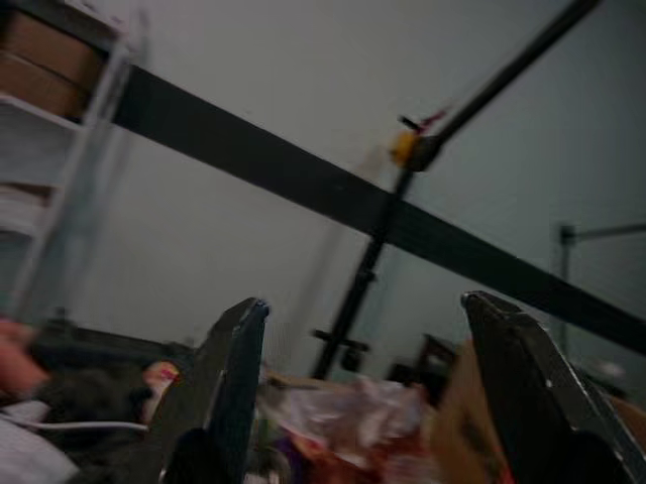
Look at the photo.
### How far does the point at 61,411 lie from the point of view of this shot?
A. 33 centimetres B. 67 centimetres C. 133 centimetres
A

### Roughly how much farther back than the point at 300,427 is the point at 79,353?
A. 7 centimetres B. 27 centimetres C. 14 centimetres
A

### Length of the straight line joining the point at 331,469 and the point at 300,427?
A. 6 centimetres B. 4 centimetres
A

### Find the distance between the point at 61,411 and the point at 313,422.
A. 8 centimetres B. 22 centimetres C. 13 centimetres D. 5 centimetres
B

### How far off is the point at 31,28 from the point at 79,353?
A. 601 centimetres B. 180 centimetres C. 329 centimetres D. 99 centimetres
D

### From the camera's point of view, which is nearer: the point at 313,422 or the point at 211,446?
A. the point at 313,422 B. the point at 211,446
B

